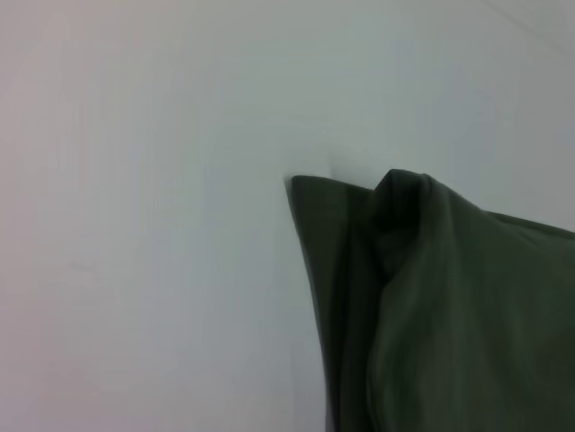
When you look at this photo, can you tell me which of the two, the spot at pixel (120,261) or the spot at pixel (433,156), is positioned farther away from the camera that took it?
spot at pixel (433,156)

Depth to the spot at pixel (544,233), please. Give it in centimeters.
35.6

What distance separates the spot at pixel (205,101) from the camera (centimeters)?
23.9

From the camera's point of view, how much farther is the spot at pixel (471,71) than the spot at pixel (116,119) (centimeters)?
17.3

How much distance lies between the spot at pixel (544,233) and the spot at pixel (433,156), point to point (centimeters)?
9.1

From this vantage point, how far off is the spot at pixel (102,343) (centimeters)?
17.9

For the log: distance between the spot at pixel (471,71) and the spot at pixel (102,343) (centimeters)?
29.8

